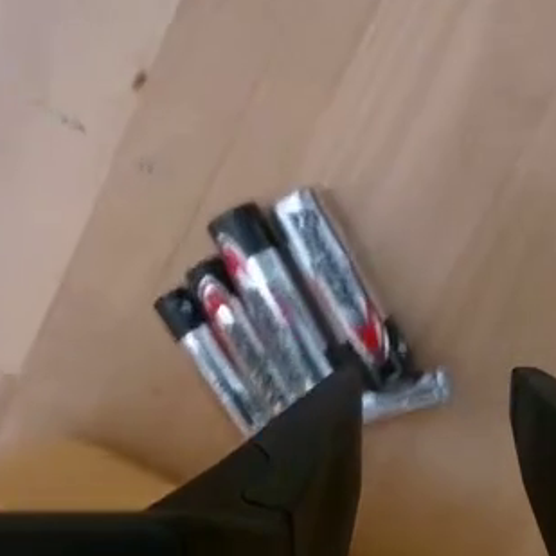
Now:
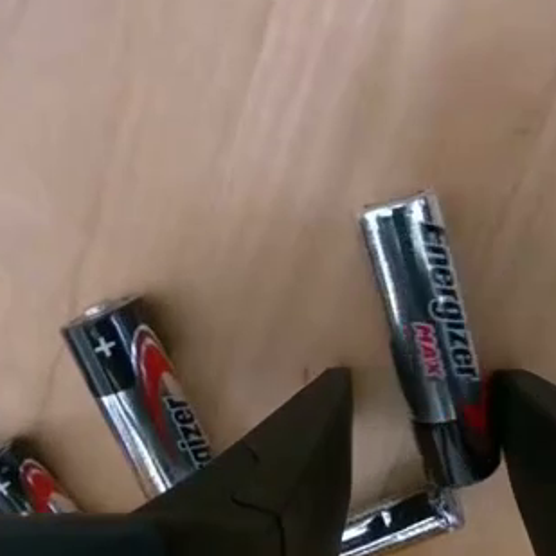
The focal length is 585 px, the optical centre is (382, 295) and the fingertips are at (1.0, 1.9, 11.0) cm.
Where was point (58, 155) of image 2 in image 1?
[214, 98]
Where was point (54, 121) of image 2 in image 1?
[217, 76]
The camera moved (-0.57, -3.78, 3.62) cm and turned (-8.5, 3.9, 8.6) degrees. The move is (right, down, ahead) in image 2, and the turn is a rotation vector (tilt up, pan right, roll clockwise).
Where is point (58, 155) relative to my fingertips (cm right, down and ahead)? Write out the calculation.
In image 1: (214, 98)
Lens distortion: small
With the camera's turn undone = (214, 98) rotated by (8.5, -3.9, -8.6) degrees = (121, 23)
Shift in y = 23 - 155 = -132 px
Pixels from centre = 23 - 295 = -272 px
Depth = (focal length * move down - pixels from centre * move ahead) / shift = (585 * (-3.78) - (-272) * 3.62) / (-132) = (-2211.3 - (-984.64)) / (-132) = -1226.66 / (-132) = 9.3 cm
Right of the camera = (x - centre x) * depth / focal length = (58 - 382) * 9.3 / 585 = -5.2 cm
Down from the camera = (y - centre y) * depth / focal length = (155 - 295) * 9.3 / 585 = -2.2 cm
From the fingertips = (right, down, depth) - fingertips = (-5.2, -2.2, 9.3) - (1.0, 1.9, 11.0) = (-6.2, -4.1, -1.7) cm
Between the fingers? no
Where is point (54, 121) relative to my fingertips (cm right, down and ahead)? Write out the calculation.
In image 1: (217, 76)
Lens distortion: small
With the camera's turn undone = (217, 76) rotated by (8.5, -3.9, -8.6) degrees = (119, -2)
Shift in y = -2 - 121 = -123 px
Pixels from centre = -2 - 295 = -297 px
Depth = (focal length * move down - pixels from centre * move ahead) / shift = (585 * (-3.78) - (-297) * 3.62) / (-123) = (-2211.3 - (-1075.14)) / (-123) = -1136.16 / (-123) = 9.2 cm
Right of the camera = (x - centre x) * depth / focal length = (54 - 382) * 9.2 / 585 = -5.2 cm
Down from the camera = (y - centre y) * depth / focal length = (121 - 295) * 9.2 / 585 = -2.7 cm
From the fingertips = (right, down, depth) - fingertips = (-5.2, -2.7, 9.2) - (1.0, 1.9, 11.0) = (-6.2, -4.6, -1.8) cm
Between the fingers? no
